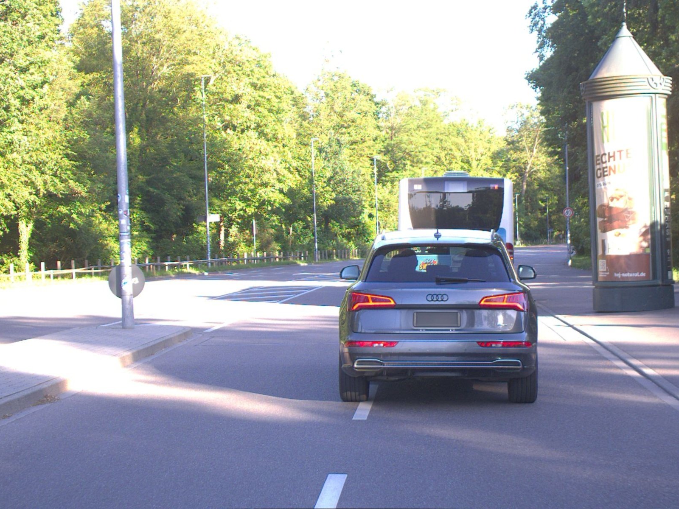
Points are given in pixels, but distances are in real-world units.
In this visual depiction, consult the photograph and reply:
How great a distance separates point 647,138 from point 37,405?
16486 millimetres

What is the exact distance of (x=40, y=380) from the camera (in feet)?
50.8

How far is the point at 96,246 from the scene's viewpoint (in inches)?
3013

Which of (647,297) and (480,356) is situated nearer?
(480,356)

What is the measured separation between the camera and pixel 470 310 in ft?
41.3

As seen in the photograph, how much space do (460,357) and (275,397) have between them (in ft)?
9.53

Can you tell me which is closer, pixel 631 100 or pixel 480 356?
pixel 480 356

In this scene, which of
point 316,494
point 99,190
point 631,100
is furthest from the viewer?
point 99,190

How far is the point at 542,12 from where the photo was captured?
198 feet

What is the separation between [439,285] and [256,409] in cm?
234

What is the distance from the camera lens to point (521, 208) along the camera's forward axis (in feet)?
102

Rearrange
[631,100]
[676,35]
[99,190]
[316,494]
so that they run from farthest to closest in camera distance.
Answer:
[99,190]
[676,35]
[631,100]
[316,494]

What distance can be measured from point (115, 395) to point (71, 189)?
54.6 m

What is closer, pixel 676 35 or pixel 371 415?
pixel 371 415

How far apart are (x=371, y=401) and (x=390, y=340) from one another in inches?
33.0

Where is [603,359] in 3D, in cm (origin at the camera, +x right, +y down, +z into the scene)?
(344, 136, 1893)

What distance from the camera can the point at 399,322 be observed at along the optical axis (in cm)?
1266

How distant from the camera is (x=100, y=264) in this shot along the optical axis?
75542 millimetres

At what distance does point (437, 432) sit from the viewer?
1221cm

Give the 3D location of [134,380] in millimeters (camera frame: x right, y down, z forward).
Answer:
(-2374, 1447, 16846)

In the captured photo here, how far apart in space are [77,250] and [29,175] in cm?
1304

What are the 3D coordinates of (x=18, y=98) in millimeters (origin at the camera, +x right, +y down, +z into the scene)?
(-11565, -5591, 52339)

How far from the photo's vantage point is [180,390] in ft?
51.6
